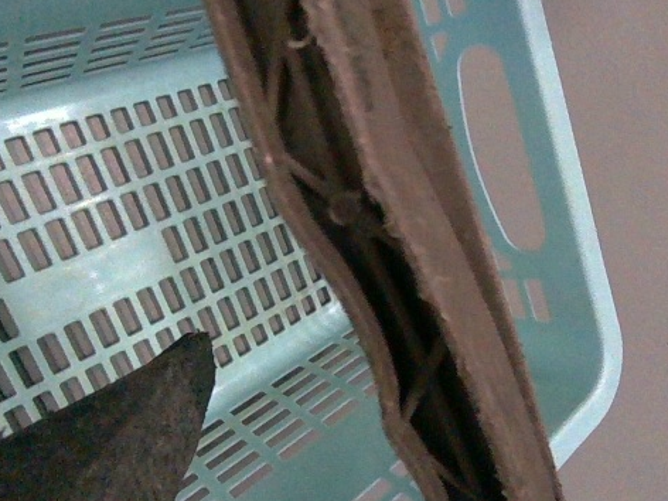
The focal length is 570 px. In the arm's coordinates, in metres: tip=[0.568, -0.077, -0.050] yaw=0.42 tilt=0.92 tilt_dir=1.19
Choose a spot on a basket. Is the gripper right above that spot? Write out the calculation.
Basket: at (106, 224)
Spot straight below the gripper: (40, 284)
Gap right in the picture: about 0.030 m
Gap up in the picture: about 0.034 m
Picture right, in the arm's axes = (cos(yaw), sin(yaw)) = (cos(0.42), sin(0.42)) = (0.913, 0.408)
Picture up, in the arm's axes = (-sin(yaw), cos(yaw)) = (-0.408, 0.913)
Move = gap right * picture right + gap up * picture up = 0.030 * (0.913, 0.408) + 0.034 * (-0.408, 0.913) = (0.014, 0.043) m
Goal = tip + move = (0.568, -0.077) + (0.014, 0.043) = (0.582, -0.034) m
Distance to move = sqrt(0.014^2 + 0.043^2) = 0.045 m
Lined up (within 0.02 m)? 0.045 >= 0.02, so no
